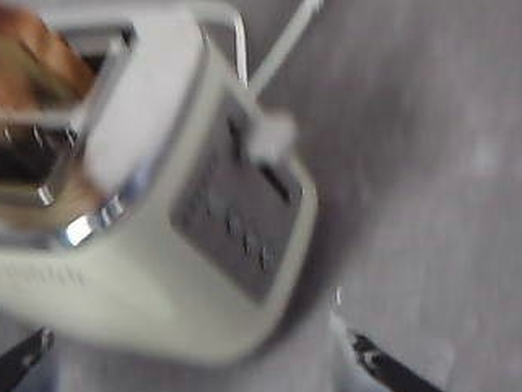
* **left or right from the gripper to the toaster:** left
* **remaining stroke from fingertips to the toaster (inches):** 8.2
